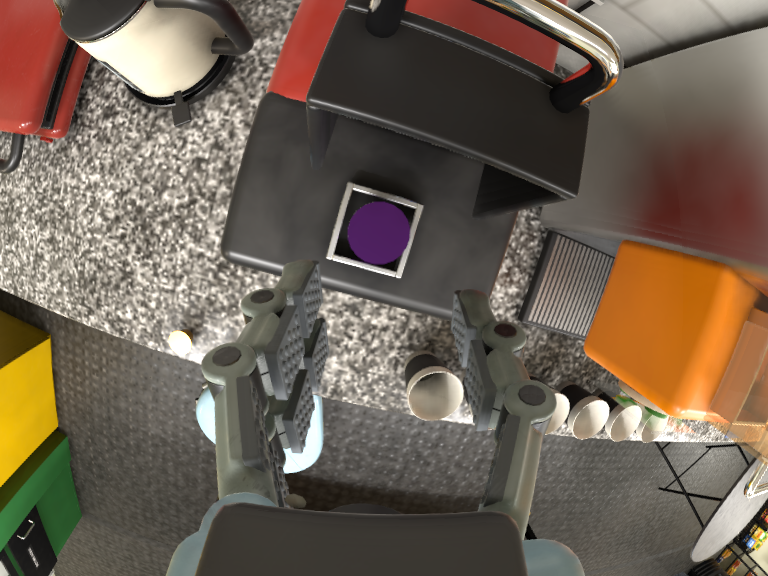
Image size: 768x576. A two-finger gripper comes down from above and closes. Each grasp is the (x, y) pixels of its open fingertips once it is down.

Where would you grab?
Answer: [[319, 214], [426, 245]]

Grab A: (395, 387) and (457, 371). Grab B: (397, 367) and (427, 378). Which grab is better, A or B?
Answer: B

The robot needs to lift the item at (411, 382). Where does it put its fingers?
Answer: [[400, 372], [448, 364]]

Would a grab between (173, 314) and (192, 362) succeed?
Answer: Yes

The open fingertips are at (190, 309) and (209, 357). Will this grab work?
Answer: No

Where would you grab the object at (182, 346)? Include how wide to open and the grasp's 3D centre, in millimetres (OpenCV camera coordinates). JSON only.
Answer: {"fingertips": [[172, 323], [198, 351]], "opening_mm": 57, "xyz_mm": [-297, 74, 514]}

